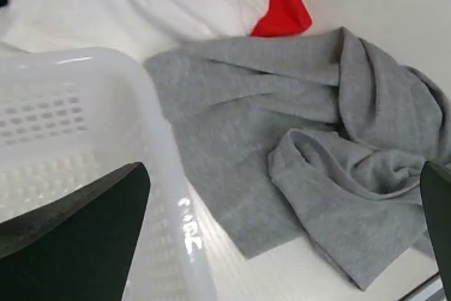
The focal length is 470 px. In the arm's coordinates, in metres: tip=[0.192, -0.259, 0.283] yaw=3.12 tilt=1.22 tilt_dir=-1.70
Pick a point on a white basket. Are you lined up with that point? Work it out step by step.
White basket: at (6, 134)
Going straight down, the gripper lands at: (197, 237)
Gap right in the picture ≈ -0.150 m
Gap up in the picture ≈ 0.069 m
Picture right, in the arm's axes = (cos(yaw), sin(yaw)) = (cos(3.12), sin(3.12)) = (-1.000, 0.022)
Picture up, in the arm's axes = (-sin(yaw), cos(yaw)) = (-0.022, -1.000)
Move = gap right · picture right + gap up · picture up = -0.150 · (-1.000, 0.022) + 0.069 · (-0.022, -1.000) = (0.148, -0.072) m
Goal = tip + move = (0.192, -0.259) + (0.148, -0.072) = (0.340, -0.331) m
Distance to move = √(0.148² + (-0.072)²) = 0.165 m
Lined up (within 0.02 m)? 0.165 ≥ 0.02, so no
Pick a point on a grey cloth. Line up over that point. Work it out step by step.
Grey cloth: at (307, 136)
Going straight down, the gripper lands at: (197, 237)
Gap right in the picture ≈ 0.086 m
Gap up in the picture ≈ 0.086 m
Picture right, in the arm's axes = (cos(yaw), sin(yaw)) = (cos(3.12), sin(3.12)) = (-1.000, 0.022)
Picture up, in the arm's axes = (-sin(yaw), cos(yaw)) = (-0.022, -1.000)
Move = gap right · picture right + gap up · picture up = 0.086 · (-1.000, 0.022) + 0.086 · (-0.022, -1.000) = (-0.088, -0.084) m
Goal = tip + move = (0.192, -0.259) + (-0.088, -0.084) = (0.104, -0.343) m
Distance to move = √((-0.088)² + (-0.084)²) = 0.122 m
Lined up before the move (within 0.02 m)? 0.122 ≥ 0.02, so no
